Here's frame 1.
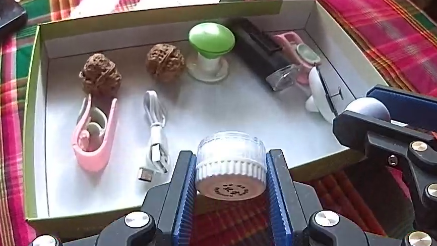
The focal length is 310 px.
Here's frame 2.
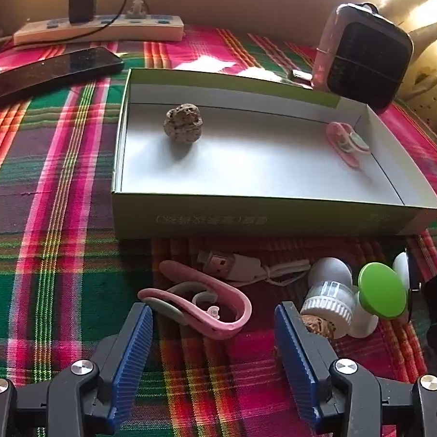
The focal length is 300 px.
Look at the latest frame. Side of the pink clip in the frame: right.
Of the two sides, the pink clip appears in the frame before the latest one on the left.
